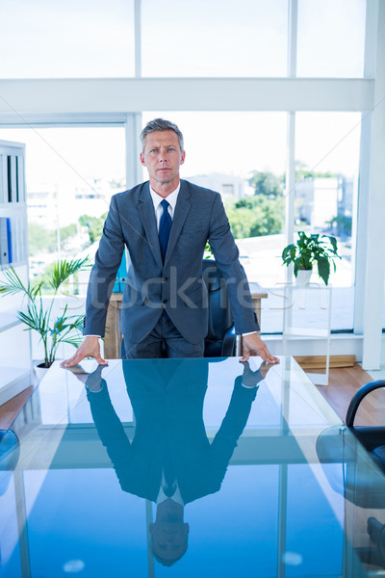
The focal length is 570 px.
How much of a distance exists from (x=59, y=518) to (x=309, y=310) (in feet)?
13.2

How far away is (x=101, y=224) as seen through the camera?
4.76 metres

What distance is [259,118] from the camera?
4637mm

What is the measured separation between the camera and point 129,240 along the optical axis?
231 centimetres

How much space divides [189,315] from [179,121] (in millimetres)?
2676

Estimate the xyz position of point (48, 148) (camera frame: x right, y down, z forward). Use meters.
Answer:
(-1.17, -1.14, 4.68)

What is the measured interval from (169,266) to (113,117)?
2639 mm

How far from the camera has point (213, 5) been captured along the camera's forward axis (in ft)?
14.6

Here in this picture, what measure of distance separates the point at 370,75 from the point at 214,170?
56.2 inches

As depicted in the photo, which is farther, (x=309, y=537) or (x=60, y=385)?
(x=60, y=385)

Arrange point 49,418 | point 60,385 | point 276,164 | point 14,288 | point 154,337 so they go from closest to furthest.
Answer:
1. point 49,418
2. point 60,385
3. point 154,337
4. point 14,288
5. point 276,164

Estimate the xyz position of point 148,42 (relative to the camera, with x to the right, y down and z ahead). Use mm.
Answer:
(-338, -1897, 4434)

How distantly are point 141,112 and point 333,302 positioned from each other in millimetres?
2260

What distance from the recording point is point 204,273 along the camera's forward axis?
10.4 feet

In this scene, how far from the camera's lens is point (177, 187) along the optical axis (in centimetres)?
239

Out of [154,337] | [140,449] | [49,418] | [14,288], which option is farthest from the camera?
[14,288]

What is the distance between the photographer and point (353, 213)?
193 inches

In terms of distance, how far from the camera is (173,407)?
164 cm

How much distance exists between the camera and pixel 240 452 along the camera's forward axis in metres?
1.35

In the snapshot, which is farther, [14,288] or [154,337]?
[14,288]

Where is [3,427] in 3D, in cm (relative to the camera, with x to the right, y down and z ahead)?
(-113, 83, 344)

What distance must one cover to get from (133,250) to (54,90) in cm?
258

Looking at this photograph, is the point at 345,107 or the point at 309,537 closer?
the point at 309,537
